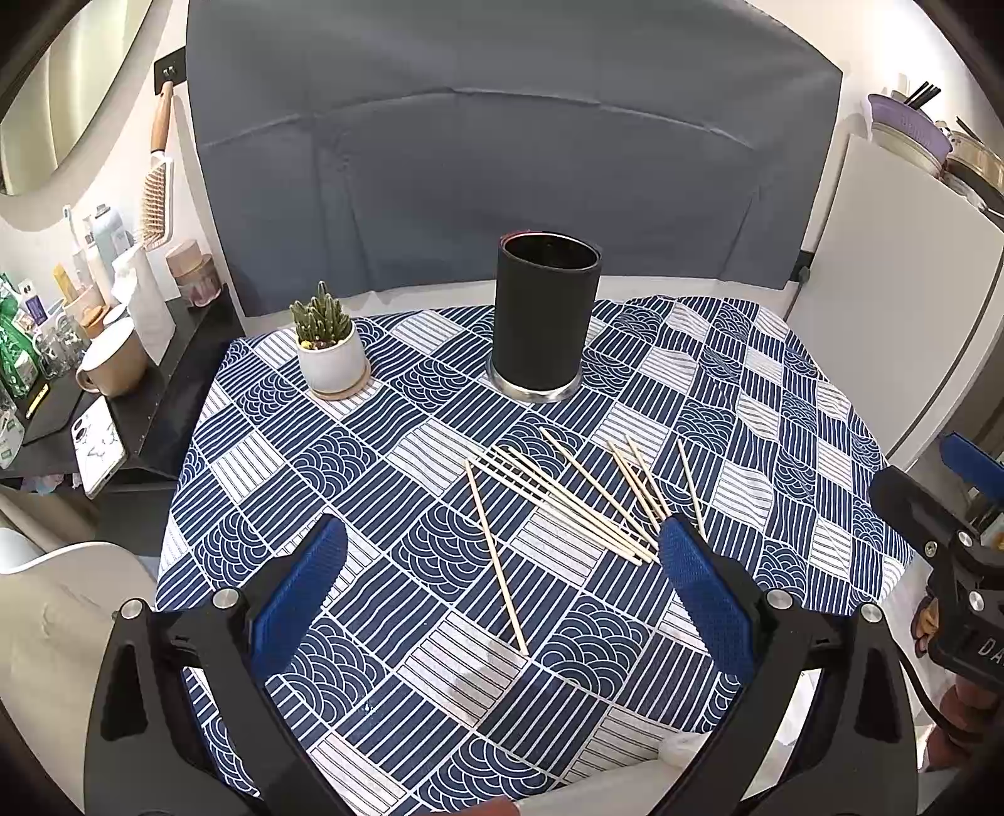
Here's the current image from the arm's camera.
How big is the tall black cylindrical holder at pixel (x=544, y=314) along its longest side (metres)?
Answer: 0.195 m
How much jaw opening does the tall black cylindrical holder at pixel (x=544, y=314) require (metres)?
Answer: 0.099 m
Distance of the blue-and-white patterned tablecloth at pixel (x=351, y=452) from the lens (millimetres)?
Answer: 372 mm
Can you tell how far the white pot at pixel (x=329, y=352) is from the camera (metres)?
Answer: 0.373 m
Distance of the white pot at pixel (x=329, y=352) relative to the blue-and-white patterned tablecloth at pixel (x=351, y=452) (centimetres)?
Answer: 10.7 cm
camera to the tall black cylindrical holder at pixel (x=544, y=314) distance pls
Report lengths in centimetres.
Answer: 36.3 cm
